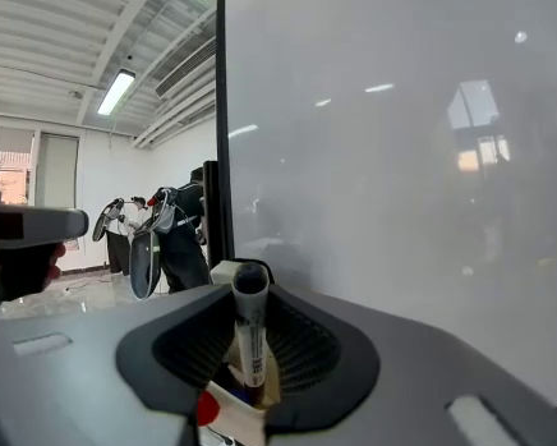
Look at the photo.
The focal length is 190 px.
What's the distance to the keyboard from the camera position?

Not in view

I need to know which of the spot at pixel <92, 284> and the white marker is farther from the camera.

The spot at pixel <92, 284>

